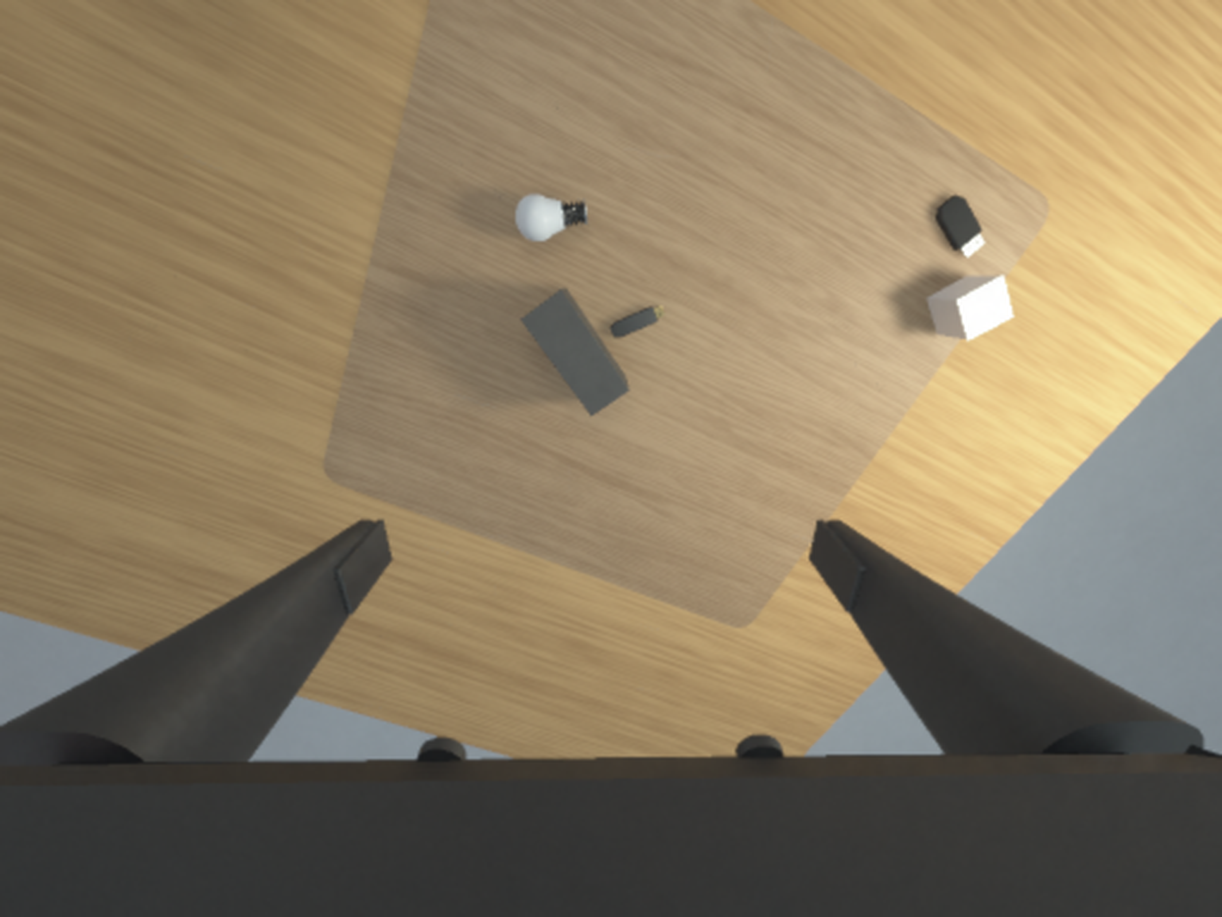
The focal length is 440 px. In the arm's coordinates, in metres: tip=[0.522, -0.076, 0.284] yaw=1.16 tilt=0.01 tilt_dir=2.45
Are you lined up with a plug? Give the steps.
Plug: at (636, 321)
Where the gripper would land: (601, 371)
Offset right in the picture ≈ 0.027 m
Offset up in the picture ≈ 0.031 m
Picture right, in the arm's axes = (cos(yaw), sin(yaw)) = (cos(1.16), sin(1.16)) = (0.399, 0.917)
Picture up, in the arm's axes = (-sin(yaw), cos(yaw)) = (-0.917, 0.399)
Move = offset right × picture right + offset up × picture up = 0.027 × (0.399, 0.917) + 0.031 × (-0.917, 0.399) = (-0.018, 0.037) m
Target = tip + move = (0.522, -0.076) + (-0.018, 0.037) = (0.504, -0.039) m
Distance to move = √((-0.018)² + 0.037²) = 0.041 m
Lined up (within 0.02 m)? 0.041 ≥ 0.02, so no
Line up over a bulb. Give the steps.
Bulb: at (547, 216)
Where the gripper would land: (601, 371)
Offset right in the picture ≈ -0.037 m
Offset up in the picture ≈ 0.100 m
Picture right, in the arm's axes = (cos(yaw), sin(yaw)) = (cos(1.16), sin(1.16)) = (0.399, 0.917)
Picture up, in the arm's axes = (-sin(yaw), cos(yaw)) = (-0.917, 0.399)
Move = offset right × picture right + offset up × picture up = -0.037 × (0.399, 0.917) + 0.100 × (-0.917, 0.399) = (-0.106, 0.006) m
Target = tip + move = (0.522, -0.076) + (-0.106, 0.006) = (0.416, -0.070) m
Distance to move = √((-0.106)² + 0.006²) = 0.106 m
Lined up before moving (within 0.02 m)? 0.106 ≥ 0.02, so no
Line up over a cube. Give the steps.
Cube: at (970, 306)
Where the gripper would land: (601, 371)
Offset right in the picture ≈ 0.267 m
Offset up in the picture ≈ 0.046 m
Picture right, in the arm's axes = (cos(yaw), sin(yaw)) = (cos(1.16), sin(1.16)) = (0.399, 0.917)
Picture up, in the arm's axes = (-sin(yaw), cos(yaw)) = (-0.917, 0.399)
Move = offset right × picture right + offset up × picture up = 0.267 × (0.399, 0.917) + 0.046 × (-0.917, 0.399) = (0.064, 0.263) m
Target = tip + move = (0.522, -0.076) + (0.064, 0.263) = (0.586, 0.187) m
Distance to move = √(0.064² + 0.263²) = 0.271 m
Lined up before moving (within 0.02 m)? 0.271 ≥ 0.02, so no
